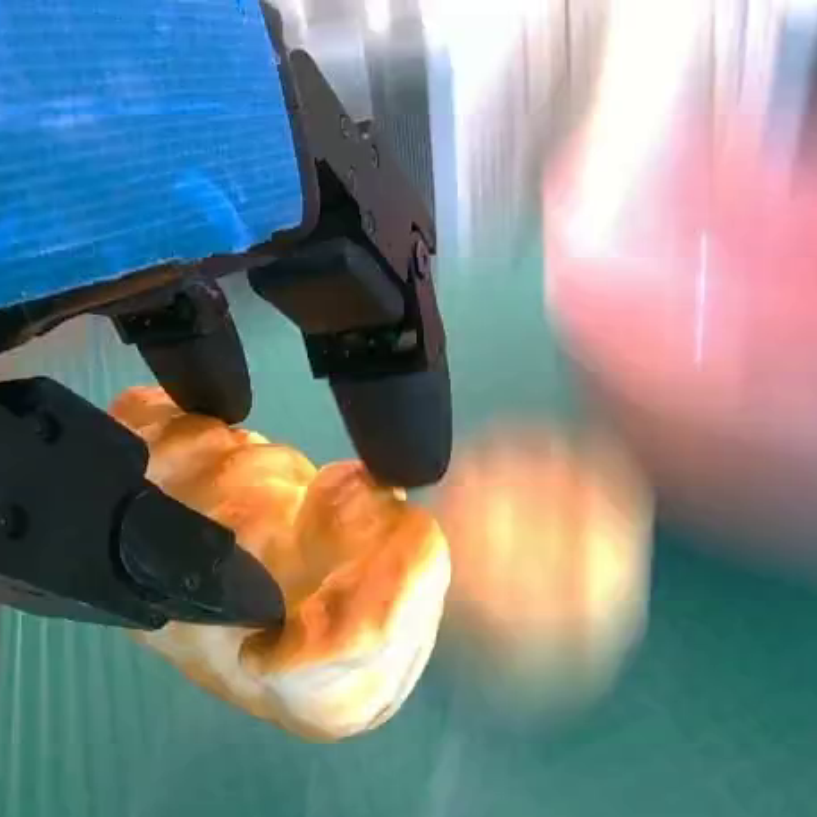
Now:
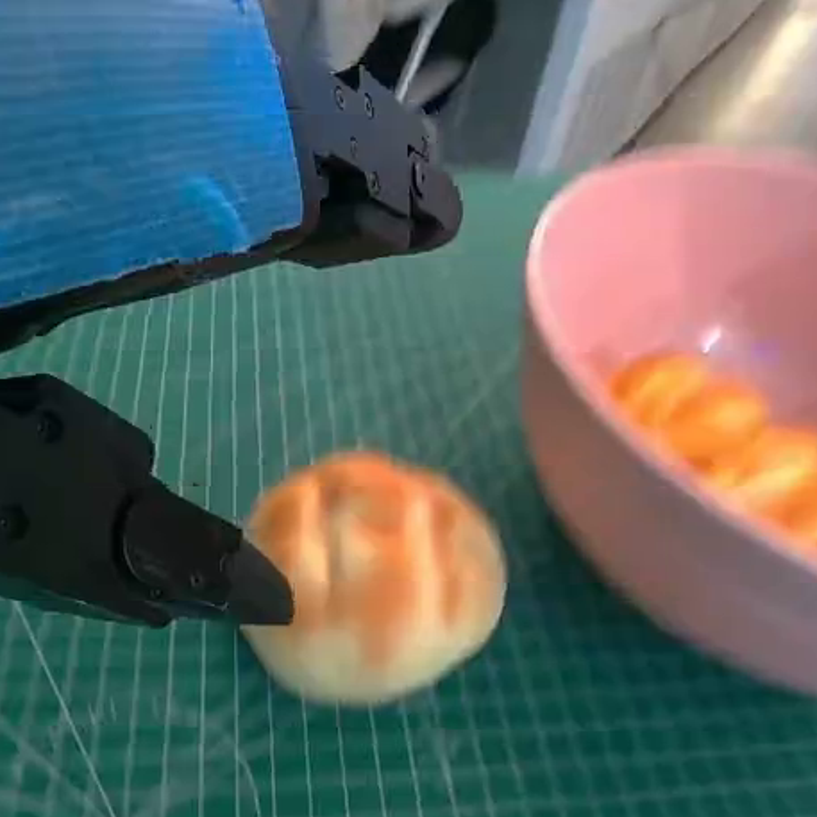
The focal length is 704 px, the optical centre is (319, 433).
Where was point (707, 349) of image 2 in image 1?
[694, 335]
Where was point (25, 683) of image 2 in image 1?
[271, 774]
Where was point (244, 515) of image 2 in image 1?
hidden
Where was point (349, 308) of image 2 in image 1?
hidden
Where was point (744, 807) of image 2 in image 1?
out of view
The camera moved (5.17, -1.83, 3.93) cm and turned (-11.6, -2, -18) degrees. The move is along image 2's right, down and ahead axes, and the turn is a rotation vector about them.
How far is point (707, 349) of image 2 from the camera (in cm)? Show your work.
Same point in image 1: (694, 335)
Lens distortion: small
Corrected for the turn = (694, 335) rotated by (11.6, 2, 18) degrees = (774, 317)
Disparity in x = 774 - 707 = 67 px
Pixels from centre = 774 - 319 = 455 px
Depth = (focal length · move right - pixels from centre · move ahead) / disparity = (704 · 5.17 - 455 · 3.93) / 67 = (3639.68 - 1788.15) / 67 = 1851.53 / 67 = 27.6 cm
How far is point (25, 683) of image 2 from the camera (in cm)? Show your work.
Same point in image 1: (271, 774)
Lens distortion: small
Corrected for the turn = (271, 774) rotated by (11.6, 2, 18) degrees = (223, 588)
Disparity in x = 223 - 25 = 198 px
Pixels from centre = 223 - 319 = -96 px
Depth = (focal length · move right - pixels from centre · move ahead) / disparity = (704 · 5.17 - (-96) · 3.93) / 198 = (3639.68 - (-377.28)) / 198 = 4016.96 / 198 = 20.3 cm
